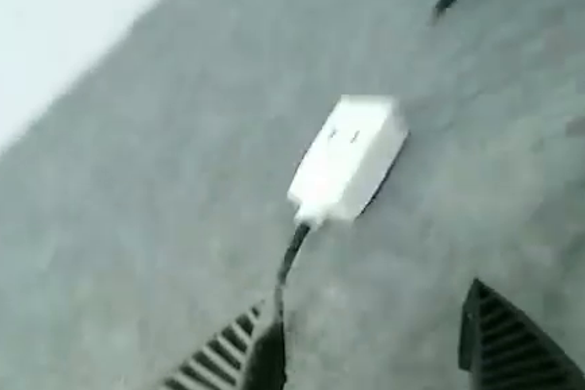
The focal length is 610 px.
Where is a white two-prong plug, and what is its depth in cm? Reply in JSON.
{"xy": [353, 151], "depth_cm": 23.7}
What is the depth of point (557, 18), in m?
0.254
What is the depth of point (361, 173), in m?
0.236
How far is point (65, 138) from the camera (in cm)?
36.9
